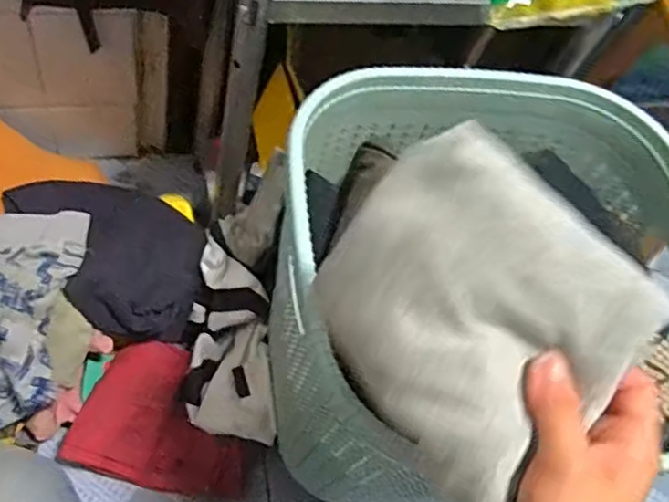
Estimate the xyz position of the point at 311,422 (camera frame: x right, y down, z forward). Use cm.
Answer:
(-3.1, 21.6, 77.1)

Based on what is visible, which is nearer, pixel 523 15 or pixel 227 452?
pixel 523 15

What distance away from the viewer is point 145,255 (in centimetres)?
71.5

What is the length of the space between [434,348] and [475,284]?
0.126 feet

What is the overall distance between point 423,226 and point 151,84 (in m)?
0.63

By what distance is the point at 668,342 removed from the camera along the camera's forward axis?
2.014 ft

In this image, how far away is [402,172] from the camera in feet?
1.24

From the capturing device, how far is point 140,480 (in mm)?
703

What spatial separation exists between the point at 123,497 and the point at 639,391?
602 millimetres

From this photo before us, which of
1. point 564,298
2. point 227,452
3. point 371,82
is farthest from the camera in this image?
point 227,452

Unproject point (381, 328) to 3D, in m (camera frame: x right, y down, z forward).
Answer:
(0.024, 0.044, 0.354)

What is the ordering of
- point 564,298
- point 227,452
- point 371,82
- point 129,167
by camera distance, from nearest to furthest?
point 564,298 → point 371,82 → point 227,452 → point 129,167

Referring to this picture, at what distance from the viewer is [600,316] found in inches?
12.23

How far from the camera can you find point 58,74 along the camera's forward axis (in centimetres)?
80.1

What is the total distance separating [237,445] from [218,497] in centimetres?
6.6

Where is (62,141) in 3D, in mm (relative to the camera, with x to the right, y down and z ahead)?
(-405, -159, 904)

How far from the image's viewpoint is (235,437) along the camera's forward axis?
0.74 meters

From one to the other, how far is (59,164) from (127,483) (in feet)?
1.47

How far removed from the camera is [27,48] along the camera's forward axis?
0.76 meters

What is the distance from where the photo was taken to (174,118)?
3.048 feet

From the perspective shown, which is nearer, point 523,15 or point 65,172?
point 523,15

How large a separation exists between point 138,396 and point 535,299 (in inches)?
21.74

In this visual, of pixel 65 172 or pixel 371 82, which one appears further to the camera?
pixel 65 172
